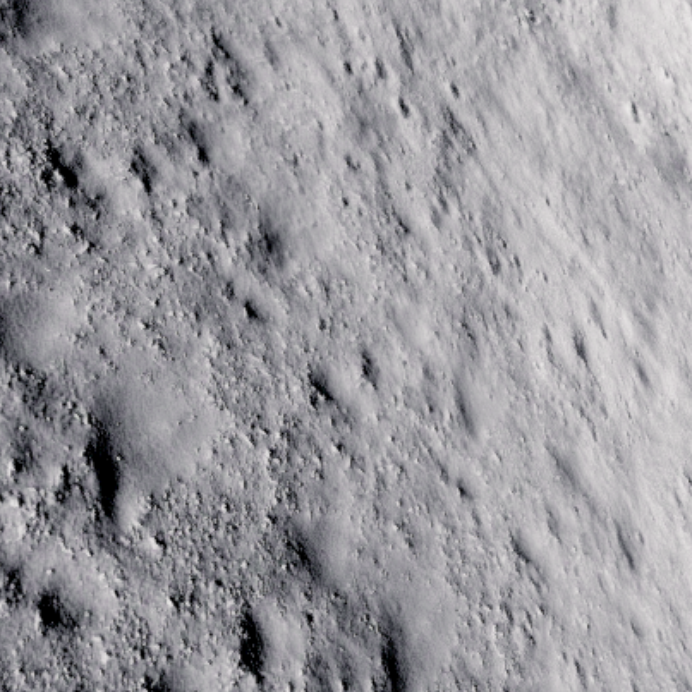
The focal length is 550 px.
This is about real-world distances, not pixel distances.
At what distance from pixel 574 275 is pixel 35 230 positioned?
11.1 metres

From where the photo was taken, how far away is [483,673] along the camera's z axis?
7153 millimetres

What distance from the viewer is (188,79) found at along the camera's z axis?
8.16m

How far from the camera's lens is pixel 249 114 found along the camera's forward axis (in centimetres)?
876

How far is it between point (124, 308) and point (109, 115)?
2.75m

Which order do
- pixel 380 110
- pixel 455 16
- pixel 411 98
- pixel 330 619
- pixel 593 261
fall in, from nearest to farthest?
pixel 330 619 < pixel 380 110 < pixel 411 98 < pixel 593 261 < pixel 455 16

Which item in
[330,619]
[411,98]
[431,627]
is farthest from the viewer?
[411,98]

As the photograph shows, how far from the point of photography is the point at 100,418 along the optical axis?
17.3 ft

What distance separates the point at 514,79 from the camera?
15367 mm

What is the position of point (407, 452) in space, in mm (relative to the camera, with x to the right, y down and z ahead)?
(846, 1550, 7947)

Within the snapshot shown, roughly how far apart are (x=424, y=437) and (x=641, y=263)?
9.47 m

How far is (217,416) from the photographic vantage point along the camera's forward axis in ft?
20.2

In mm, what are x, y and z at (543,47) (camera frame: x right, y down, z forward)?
(5439, -8371, 16856)

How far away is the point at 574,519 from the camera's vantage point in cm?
964

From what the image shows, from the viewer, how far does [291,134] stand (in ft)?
30.3

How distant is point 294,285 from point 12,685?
5595mm

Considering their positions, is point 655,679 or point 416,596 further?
point 655,679

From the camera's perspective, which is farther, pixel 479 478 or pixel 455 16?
pixel 455 16

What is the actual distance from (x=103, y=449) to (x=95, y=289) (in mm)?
1799

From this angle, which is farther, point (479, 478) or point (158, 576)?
point (479, 478)

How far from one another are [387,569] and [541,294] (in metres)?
7.28

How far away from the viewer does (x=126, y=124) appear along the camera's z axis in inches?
277

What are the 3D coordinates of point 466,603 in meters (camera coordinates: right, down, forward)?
(1.60, 3.52, 7.47)
